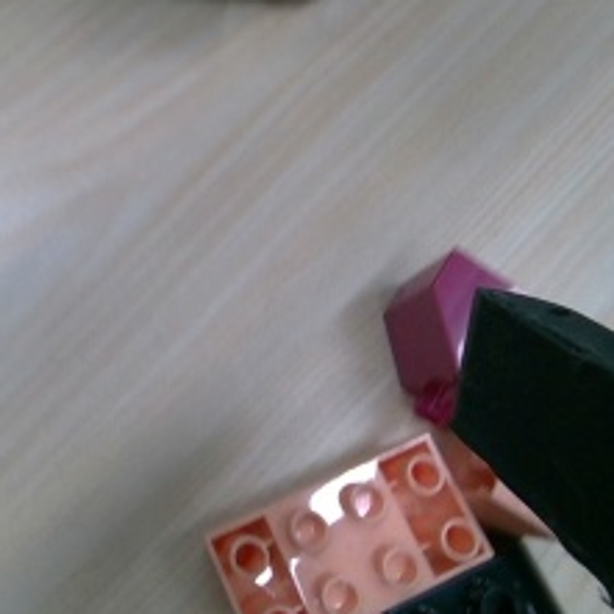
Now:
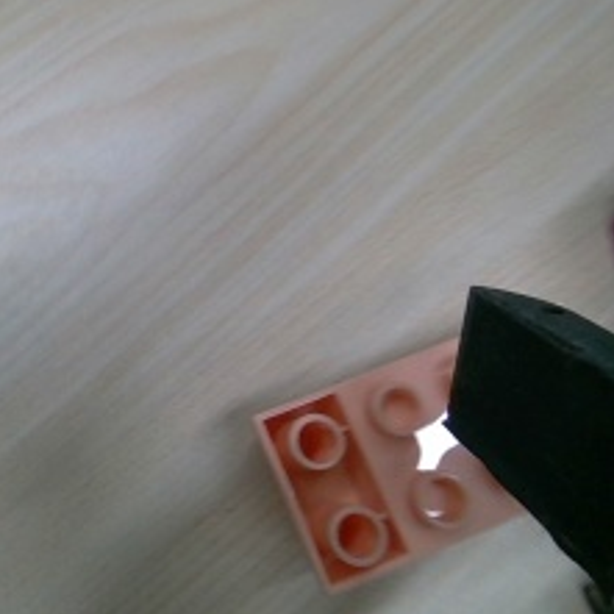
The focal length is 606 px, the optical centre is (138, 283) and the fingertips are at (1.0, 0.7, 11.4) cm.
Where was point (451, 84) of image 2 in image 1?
[265, 205]
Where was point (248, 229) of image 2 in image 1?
[107, 339]
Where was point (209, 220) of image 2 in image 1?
[76, 334]
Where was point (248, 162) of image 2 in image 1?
[106, 282]
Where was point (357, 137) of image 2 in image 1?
[191, 255]
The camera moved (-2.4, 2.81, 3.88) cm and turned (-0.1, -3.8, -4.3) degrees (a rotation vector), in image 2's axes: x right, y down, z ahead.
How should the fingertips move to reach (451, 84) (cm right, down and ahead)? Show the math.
Same point in image 1: (265, 205)
Lens distortion: small
Corrected for the turn = (265, 205) rotated by (0.1, 3.8, 4.3) degrees = (313, 214)
Parallax in x = 313 - 451 = -138 px
Pixels from centre = 313 - 138 = 175 px
Depth = (focal length × move right - pixels from centre × move ahead) / parallax = (606 × (-2.4) - 175 × 3.88) / (-138) = (-1454.4 - 679) / (-138) = -2133.4 / (-138) = 15.5 cm
Right of the camera = (x - centre x) × depth / focal length = (451 - 138) × 15.5 / 606 = 8.0 cm
Down from the camera = (y - centre y) × depth / focal length = (84 - 283) × 15.5 / 606 = -5.1 cm
Offset = (right, down, depth) - fingertips = (8.0, -5.1, 15.5) - (1.0, 0.7, 11.4) = (7.0, -5.8, 4.1) cm
Between the fingers? no
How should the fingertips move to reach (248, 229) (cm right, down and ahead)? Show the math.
Same point in image 1: (107, 339)
Lens distortion: small
Corrected for the turn = (107, 339) rotated by (0.1, 3.8, 4.3) degrees = (143, 337)
Parallax in y = 337 - 229 = 108 px
Pixels from centre = 337 - 283 = 54 px
Depth = (focal length × move down - pixels from centre × move ahead) / parallax = (606 × 2.81 - 54 × 3.88) / 108 = (1702.86 - 209.52) / 108 = 1493.34 / 108 = 13.8 cm
Right of the camera = (x - centre x) × depth / focal length = (248 - 138) × 13.8 / 606 = 2.5 cm
Down from the camera = (y - centre y) × depth / focal length = (229 - 283) × 13.8 / 606 = -1.2 cm
Offset = (right, down, depth) - fingertips = (2.5, -1.2, 13.8) - (1.0, 0.7, 11.4) = (1.5, -1.9, 2.4) cm
Between the fingers? no
